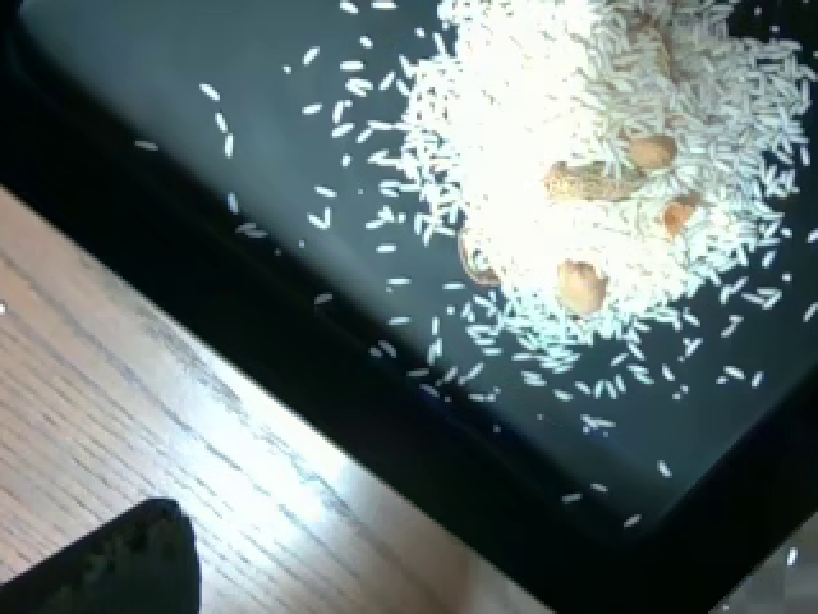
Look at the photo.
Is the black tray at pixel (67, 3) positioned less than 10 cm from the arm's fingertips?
no

